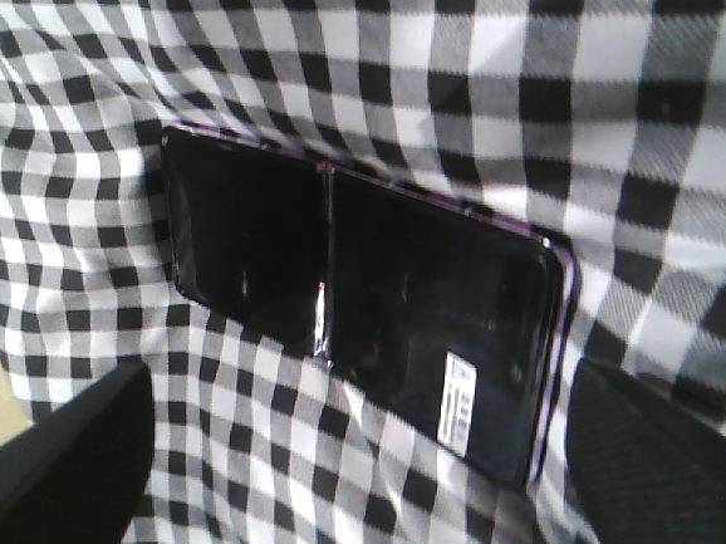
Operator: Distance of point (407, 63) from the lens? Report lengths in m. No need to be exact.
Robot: About 0.14 m.
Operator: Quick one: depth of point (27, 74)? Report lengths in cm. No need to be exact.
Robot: About 24 cm.
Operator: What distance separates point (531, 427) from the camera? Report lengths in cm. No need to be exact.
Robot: About 17 cm.
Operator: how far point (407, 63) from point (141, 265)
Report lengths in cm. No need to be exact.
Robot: About 17 cm.
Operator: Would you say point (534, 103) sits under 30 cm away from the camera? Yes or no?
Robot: Yes.
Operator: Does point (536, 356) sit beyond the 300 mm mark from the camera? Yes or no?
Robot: No.
